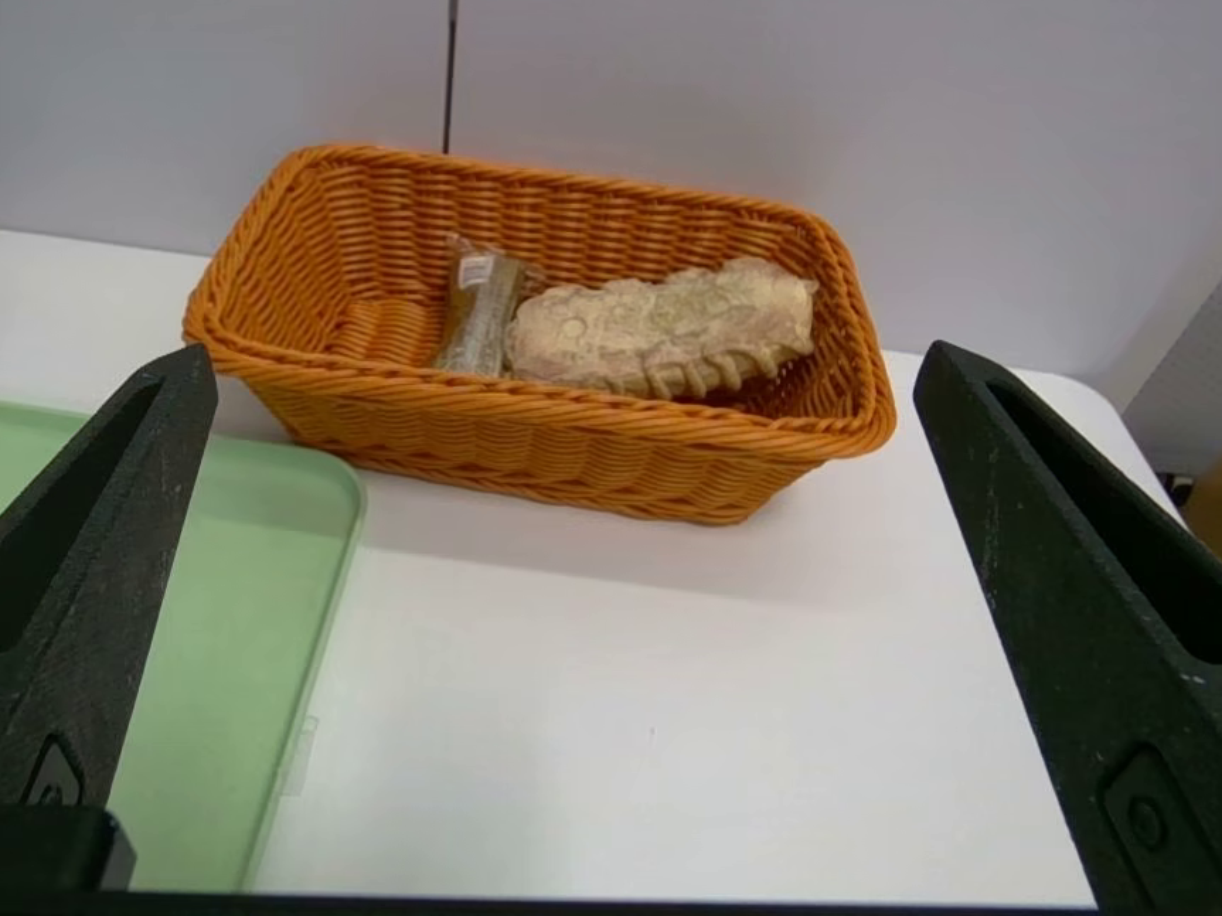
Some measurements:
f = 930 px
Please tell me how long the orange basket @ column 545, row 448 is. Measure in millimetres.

Measured end to end, the orange basket @ column 545, row 448 is approximately 293 mm.

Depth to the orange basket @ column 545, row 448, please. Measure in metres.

The distance between the lens and the orange basket @ column 545, row 448 is 0.39 m.

